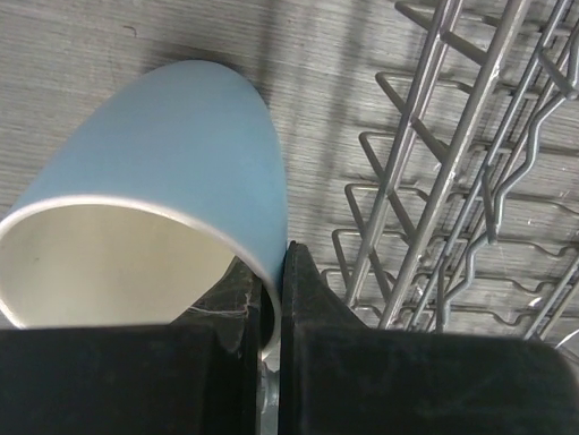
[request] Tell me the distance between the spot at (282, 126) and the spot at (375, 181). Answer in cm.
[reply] 5.9 centimetres.
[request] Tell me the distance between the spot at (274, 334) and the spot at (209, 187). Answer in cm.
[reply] 4.6 centimetres.
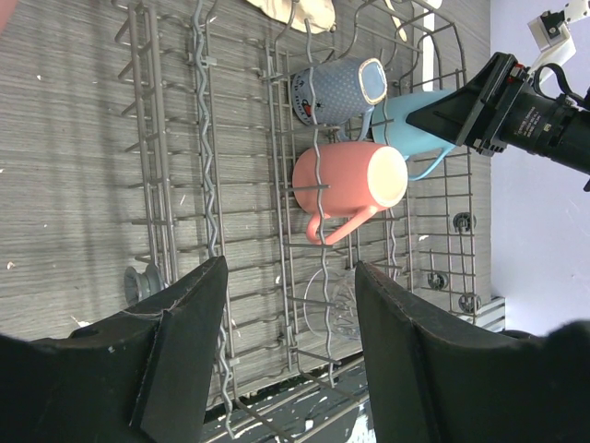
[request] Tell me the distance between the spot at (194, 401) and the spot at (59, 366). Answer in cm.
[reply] 6.2 centimetres.
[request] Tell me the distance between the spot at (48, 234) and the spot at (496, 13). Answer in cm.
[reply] 97.0 centimetres.
